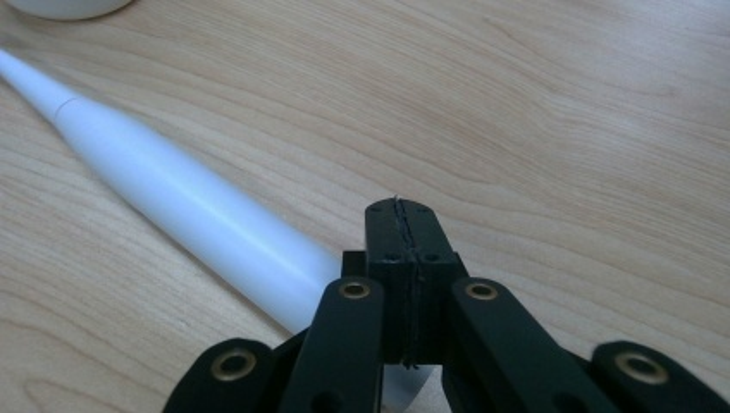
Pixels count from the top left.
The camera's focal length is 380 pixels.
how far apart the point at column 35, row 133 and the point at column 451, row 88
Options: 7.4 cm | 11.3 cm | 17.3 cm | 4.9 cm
17.3 cm
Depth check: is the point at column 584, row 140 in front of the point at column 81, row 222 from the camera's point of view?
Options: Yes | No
No
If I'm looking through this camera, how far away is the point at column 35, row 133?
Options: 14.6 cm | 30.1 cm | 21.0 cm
14.6 cm
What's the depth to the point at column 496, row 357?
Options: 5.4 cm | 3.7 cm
5.4 cm
